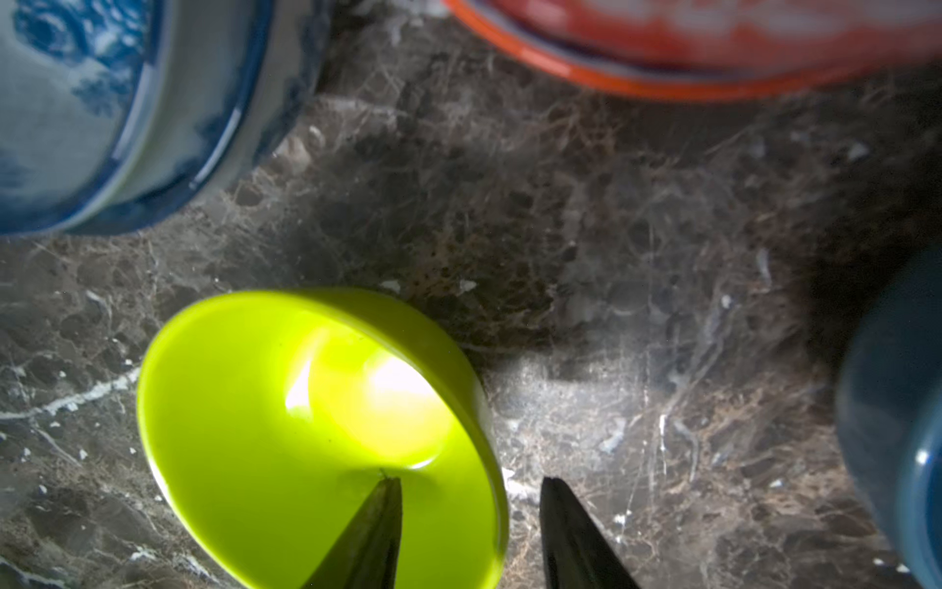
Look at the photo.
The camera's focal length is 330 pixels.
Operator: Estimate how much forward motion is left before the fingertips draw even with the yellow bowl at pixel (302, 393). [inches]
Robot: 1.7
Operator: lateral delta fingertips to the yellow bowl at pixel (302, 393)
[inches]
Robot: left: 2.7
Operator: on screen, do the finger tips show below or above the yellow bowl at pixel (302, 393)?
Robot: below
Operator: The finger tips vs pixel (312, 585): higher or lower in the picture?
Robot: higher
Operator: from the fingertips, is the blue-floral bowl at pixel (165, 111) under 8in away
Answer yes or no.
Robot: yes
